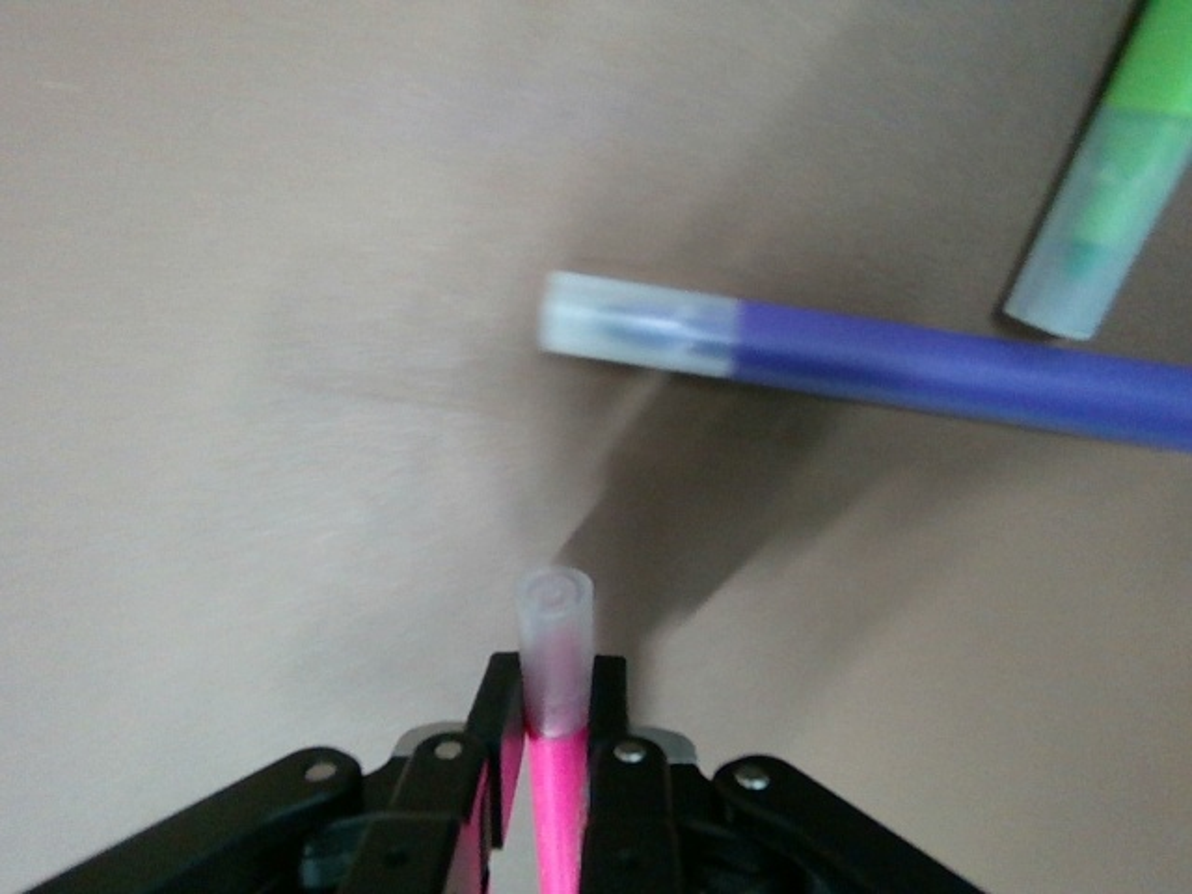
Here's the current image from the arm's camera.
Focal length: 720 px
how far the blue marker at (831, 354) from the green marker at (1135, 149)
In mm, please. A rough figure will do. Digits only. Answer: 56
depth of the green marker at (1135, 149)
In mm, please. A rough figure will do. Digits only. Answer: 116
